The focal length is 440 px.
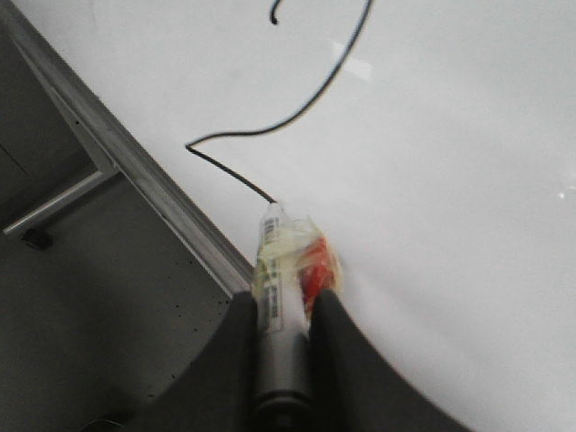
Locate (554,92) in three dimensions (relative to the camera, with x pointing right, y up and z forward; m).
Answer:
(0.086, 0.040, 0.144)

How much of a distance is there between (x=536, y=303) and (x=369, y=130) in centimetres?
8.7

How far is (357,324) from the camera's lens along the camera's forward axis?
0.639 ft

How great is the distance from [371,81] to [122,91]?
163 mm

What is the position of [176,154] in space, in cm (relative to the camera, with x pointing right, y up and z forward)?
(-6.2, 3.4, 24.9)

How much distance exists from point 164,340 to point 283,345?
1.10 metres

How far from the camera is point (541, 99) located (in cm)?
14.6

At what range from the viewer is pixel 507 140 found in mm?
153

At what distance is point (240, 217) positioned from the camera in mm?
226

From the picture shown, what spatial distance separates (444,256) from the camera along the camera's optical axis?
17.0cm

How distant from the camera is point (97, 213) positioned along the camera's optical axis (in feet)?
4.08

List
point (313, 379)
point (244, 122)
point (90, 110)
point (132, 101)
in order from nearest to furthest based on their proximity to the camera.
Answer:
point (313, 379) → point (244, 122) → point (132, 101) → point (90, 110)

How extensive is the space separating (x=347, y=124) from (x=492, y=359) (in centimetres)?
10.5

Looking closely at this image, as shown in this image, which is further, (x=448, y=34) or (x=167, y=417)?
(x=448, y=34)

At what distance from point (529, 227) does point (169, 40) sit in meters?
0.20

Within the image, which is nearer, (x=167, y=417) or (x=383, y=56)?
(x=167, y=417)

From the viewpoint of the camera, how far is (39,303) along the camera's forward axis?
1190 mm

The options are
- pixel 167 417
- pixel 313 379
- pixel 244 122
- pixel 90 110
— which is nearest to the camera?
pixel 167 417

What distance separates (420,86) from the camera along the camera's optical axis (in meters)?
0.17

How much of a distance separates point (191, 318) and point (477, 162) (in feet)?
3.30

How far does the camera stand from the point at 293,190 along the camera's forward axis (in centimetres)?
20.6

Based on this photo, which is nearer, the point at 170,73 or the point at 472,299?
the point at 472,299

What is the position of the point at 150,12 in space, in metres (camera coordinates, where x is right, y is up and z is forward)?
(-0.076, 0.112, 0.246)
